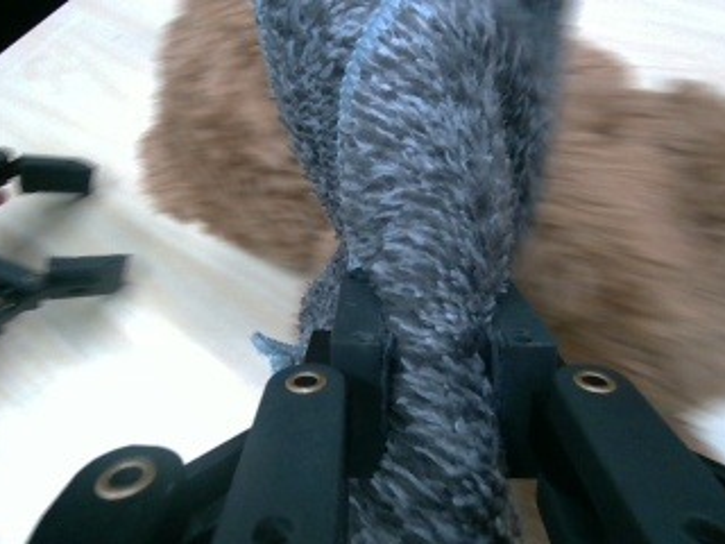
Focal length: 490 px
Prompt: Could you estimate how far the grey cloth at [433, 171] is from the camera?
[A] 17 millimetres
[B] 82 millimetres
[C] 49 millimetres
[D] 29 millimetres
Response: B

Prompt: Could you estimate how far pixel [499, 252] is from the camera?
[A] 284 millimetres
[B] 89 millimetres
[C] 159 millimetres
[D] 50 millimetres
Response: B

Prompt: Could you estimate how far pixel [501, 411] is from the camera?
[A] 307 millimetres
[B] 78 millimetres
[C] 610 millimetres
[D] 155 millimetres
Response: B

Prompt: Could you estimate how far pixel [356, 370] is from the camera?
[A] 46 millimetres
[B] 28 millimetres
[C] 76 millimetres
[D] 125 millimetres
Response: C

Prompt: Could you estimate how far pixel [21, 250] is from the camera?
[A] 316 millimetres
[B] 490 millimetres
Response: A

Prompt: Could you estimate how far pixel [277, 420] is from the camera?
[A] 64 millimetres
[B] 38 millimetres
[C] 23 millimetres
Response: A

